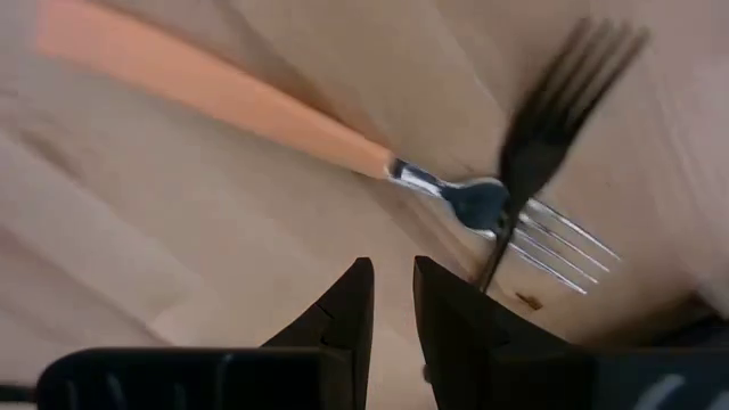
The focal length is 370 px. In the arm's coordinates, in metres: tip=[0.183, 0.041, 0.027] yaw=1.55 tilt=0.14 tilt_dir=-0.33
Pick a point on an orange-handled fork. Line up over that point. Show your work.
Orange-handled fork: pixel (216, 97)
Spot straight below the gripper: (393, 205)
Offset right in the image ≈ -0.058 m
Offset up in the image ≈ 0.043 m
Image right, in the arm's axes = (cos(yaw), sin(yaw)) = (cos(1.55), sin(1.55)) = (0.021, 1.000)
Image up, in the arm's axes = (-sin(yaw), cos(yaw)) = (-1.000, 0.021)
Move = offset right × image right + offset up × image up = -0.058 × (0.021, 1.000) + 0.043 × (-1.000, 0.021) = (-0.044, -0.057) m
Target = tip + move = (0.183, 0.041) + (-0.044, -0.057) = (0.139, -0.016) m
Length of the move = √((-0.044)² + (-0.057)²) = 0.072 m
Lined up before the move (within 0.02 m)? 0.072 ≥ 0.02, so no
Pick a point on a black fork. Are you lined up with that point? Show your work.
Black fork: pixel (547, 114)
Spot straight below the gripper: (393, 205)
Offset right in the image ≈ 0.051 m
Offset up in the image ≈ 0.036 m
Image right, in the arm's axes = (cos(yaw), sin(yaw)) = (cos(1.55), sin(1.55)) = (0.021, 1.000)
Image up, in the arm's axes = (-sin(yaw), cos(yaw)) = (-1.000, 0.021)
Move = offset right × image right + offset up × image up = 0.051 × (0.021, 1.000) + 0.036 × (-1.000, 0.021) = (-0.035, 0.052) m
Target = tip + move = (0.183, 0.041) + (-0.035, 0.052) = (0.148, 0.093) m
Length of the move = √((-0.035)² + 0.052²) = 0.063 m
Lined up (within 0.02 m)? 0.063 ≥ 0.02, so no
